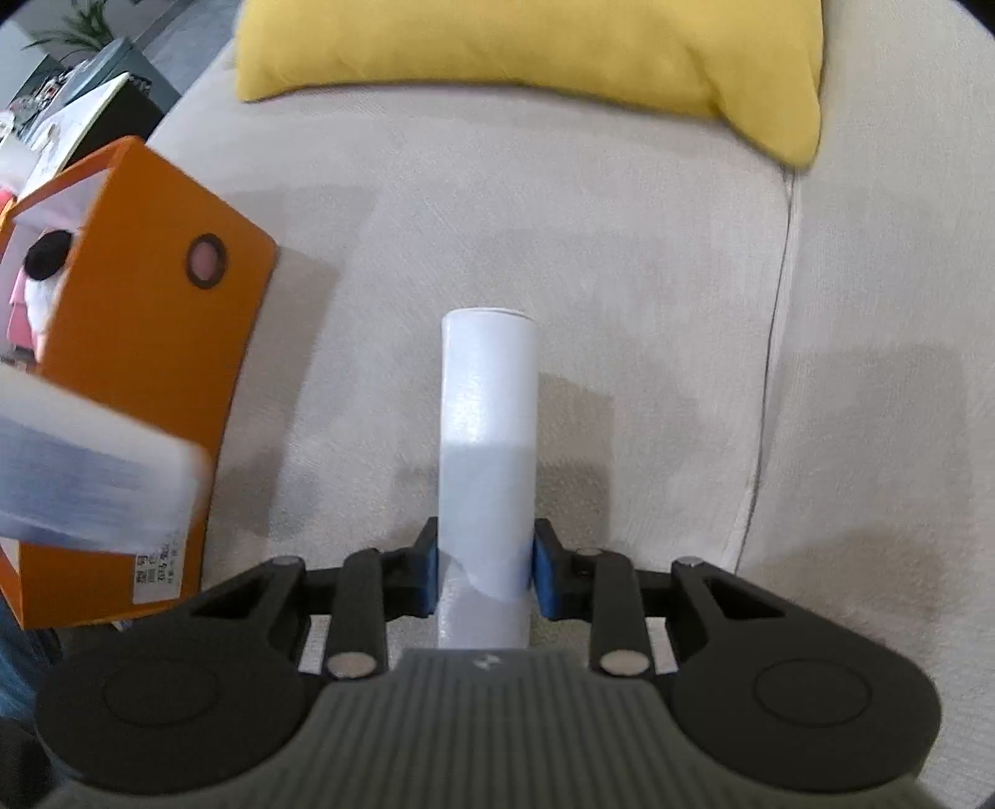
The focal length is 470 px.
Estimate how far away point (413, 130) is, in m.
0.259
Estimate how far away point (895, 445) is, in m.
0.110
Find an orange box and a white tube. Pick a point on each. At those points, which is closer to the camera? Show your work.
Orange box: pixel (167, 271), depth ~ 16.2 cm
White tube: pixel (489, 346), depth ~ 12.0 cm
Compare the depths: 12.0 < 16.2
Closer: white tube
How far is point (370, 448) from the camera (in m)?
0.221
